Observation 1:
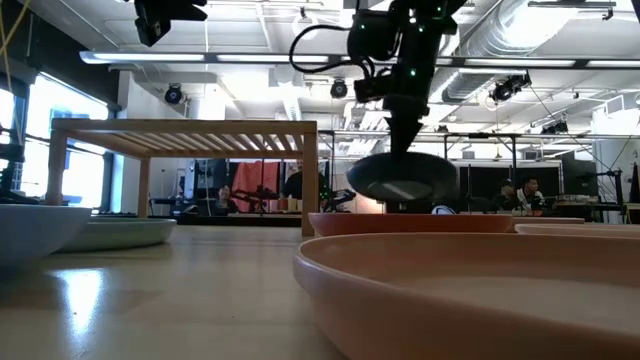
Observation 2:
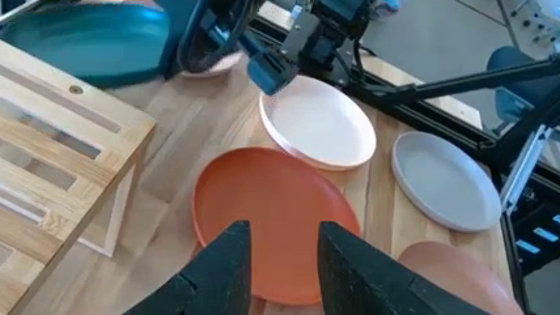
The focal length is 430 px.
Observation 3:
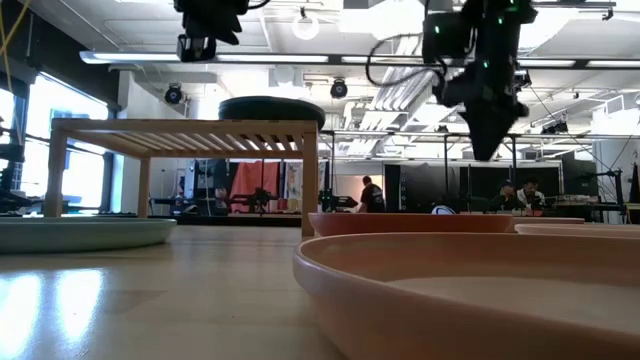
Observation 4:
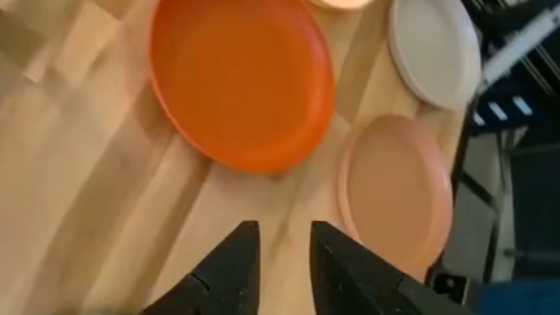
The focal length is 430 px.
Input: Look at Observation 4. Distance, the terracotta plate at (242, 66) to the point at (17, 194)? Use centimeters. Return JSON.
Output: {"answer_cm": 22.5}
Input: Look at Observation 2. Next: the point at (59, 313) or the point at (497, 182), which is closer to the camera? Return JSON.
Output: {"answer": "point at (59, 313)"}
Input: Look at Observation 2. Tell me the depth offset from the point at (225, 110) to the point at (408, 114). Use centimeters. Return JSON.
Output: {"answer_cm": 16.5}
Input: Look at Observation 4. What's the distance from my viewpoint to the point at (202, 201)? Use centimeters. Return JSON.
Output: {"answer_cm": 37.1}
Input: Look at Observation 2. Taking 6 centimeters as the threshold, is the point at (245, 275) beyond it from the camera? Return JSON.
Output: {"answer": true}
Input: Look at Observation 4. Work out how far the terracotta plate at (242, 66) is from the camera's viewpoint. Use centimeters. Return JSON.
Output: {"answer_cm": 41.0}
